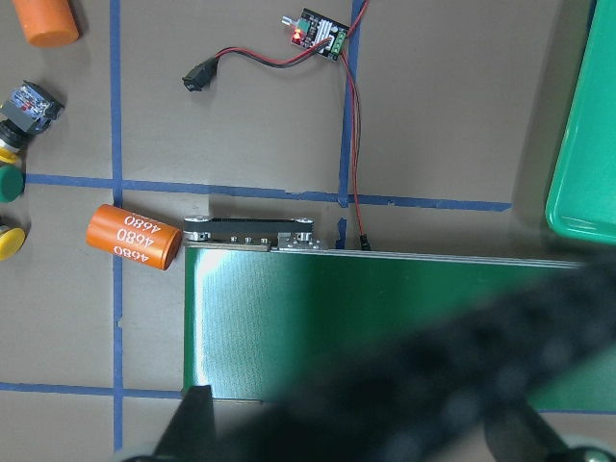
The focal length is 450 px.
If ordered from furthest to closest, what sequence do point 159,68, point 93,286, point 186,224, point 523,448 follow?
point 93,286, point 159,68, point 186,224, point 523,448

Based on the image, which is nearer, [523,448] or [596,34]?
[523,448]

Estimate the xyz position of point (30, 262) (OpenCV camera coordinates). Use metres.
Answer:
(-0.304, 0.032, 0.484)

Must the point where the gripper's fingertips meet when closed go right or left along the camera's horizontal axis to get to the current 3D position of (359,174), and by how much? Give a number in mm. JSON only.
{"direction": "right", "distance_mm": 40}

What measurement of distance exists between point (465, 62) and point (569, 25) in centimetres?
11.3

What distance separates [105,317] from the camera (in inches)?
19.53

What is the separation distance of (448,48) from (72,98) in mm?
389

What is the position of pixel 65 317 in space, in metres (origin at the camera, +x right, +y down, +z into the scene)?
(-0.271, 0.094, 0.495)

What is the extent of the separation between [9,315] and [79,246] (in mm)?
113

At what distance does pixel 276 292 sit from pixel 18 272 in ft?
0.958

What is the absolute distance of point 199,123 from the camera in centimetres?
46.4

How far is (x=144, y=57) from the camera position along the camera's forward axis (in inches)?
17.77

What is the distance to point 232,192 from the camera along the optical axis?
47.7 cm

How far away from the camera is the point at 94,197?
1.559 ft

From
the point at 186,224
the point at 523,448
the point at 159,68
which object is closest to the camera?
the point at 523,448

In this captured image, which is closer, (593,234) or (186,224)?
(186,224)

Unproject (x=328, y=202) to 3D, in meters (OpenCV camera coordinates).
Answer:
(0.020, -0.033, 0.481)

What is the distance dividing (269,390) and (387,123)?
29.7 cm

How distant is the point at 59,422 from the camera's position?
1.689 ft

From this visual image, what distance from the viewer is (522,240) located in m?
0.495

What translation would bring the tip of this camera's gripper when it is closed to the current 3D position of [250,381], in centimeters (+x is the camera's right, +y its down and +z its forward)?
(-7.1, 8.8, 27.7)

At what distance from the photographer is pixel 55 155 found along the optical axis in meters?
0.467

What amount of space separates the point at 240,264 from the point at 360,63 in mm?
238

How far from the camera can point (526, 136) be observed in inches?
18.75

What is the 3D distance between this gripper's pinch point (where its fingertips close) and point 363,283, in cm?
27.0

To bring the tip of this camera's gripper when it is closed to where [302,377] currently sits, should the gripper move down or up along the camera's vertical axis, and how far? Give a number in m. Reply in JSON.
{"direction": "down", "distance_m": 0.085}
